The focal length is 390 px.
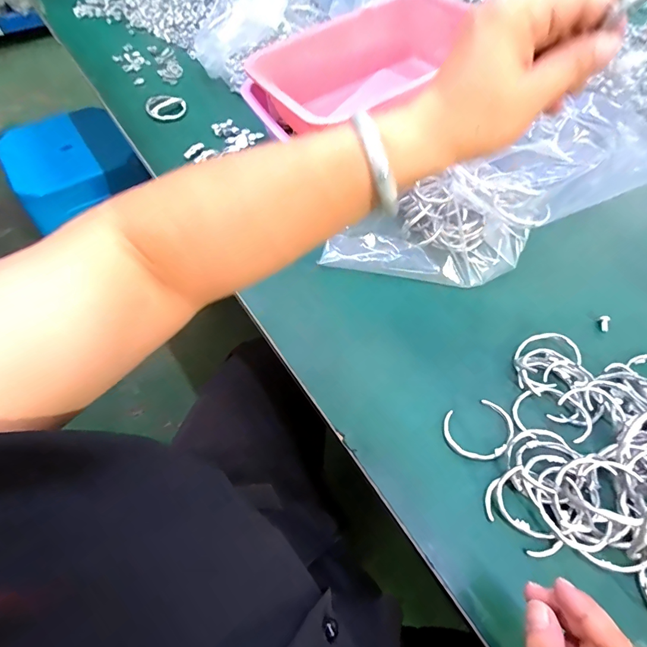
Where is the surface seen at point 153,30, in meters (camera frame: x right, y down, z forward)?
(-0.328, -0.570, 0.813)

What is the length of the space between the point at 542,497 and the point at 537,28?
0.34m

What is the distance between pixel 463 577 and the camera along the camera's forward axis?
307 mm

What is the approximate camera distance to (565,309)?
1.456ft

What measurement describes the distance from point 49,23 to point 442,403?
105.7cm

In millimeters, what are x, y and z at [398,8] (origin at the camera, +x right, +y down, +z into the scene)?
(111, -452, 581)

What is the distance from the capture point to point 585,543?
0.30m

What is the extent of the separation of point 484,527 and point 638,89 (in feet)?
2.47

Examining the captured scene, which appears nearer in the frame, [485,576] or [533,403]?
[485,576]

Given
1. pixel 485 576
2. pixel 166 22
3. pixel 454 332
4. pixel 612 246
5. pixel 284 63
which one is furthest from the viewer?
pixel 166 22

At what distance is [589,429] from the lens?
35.5cm

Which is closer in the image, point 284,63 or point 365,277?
point 365,277

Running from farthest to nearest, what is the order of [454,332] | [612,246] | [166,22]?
[166,22] → [612,246] → [454,332]

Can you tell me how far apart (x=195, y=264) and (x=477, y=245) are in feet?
1.15

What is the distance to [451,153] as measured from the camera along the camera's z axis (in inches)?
9.10

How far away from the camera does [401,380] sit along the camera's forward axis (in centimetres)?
39.9

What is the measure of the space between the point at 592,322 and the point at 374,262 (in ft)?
0.85

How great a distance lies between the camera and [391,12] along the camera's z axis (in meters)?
0.58

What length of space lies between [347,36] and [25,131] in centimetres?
94.8

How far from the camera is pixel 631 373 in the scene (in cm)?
38.3

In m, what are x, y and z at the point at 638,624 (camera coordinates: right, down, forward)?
(0.244, 0.233, 0.281)

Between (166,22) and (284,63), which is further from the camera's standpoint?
(166,22)

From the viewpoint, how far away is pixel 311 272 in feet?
1.50
